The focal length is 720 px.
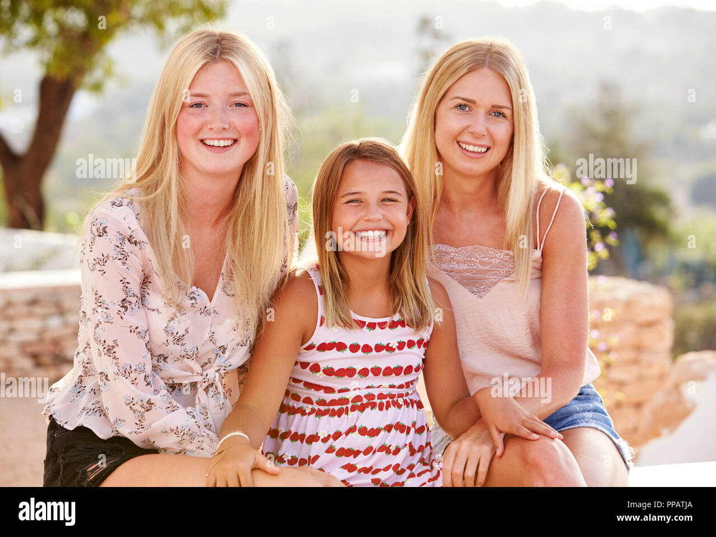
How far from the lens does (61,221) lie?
21.4m

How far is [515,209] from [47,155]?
10.7 metres

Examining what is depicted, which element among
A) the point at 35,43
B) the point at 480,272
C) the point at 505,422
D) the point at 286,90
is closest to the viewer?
the point at 505,422

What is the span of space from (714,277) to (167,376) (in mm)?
12661

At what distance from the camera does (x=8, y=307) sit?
221 inches

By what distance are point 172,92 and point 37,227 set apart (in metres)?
9.96

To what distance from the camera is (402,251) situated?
248 centimetres

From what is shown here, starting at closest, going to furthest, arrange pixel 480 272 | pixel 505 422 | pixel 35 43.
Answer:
pixel 505 422 < pixel 480 272 < pixel 35 43

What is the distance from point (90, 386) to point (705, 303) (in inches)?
464

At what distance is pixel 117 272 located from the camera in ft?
7.06

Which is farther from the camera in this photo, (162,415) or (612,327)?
(612,327)

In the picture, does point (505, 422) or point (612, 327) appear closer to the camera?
point (505, 422)

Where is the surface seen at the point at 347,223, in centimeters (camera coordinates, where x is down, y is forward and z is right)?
(-15, 233, -3)

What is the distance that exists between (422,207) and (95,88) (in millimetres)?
9344

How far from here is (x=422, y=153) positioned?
8.90 feet

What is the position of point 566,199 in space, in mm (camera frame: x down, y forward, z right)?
(-249, 2591, 756)

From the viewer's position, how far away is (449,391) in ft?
7.95

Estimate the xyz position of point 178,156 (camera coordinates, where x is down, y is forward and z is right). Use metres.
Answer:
(-0.37, 2.38, -0.60)

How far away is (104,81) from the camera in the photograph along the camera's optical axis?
10760mm

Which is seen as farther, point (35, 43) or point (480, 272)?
point (35, 43)

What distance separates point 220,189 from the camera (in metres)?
2.39

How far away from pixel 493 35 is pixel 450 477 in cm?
167
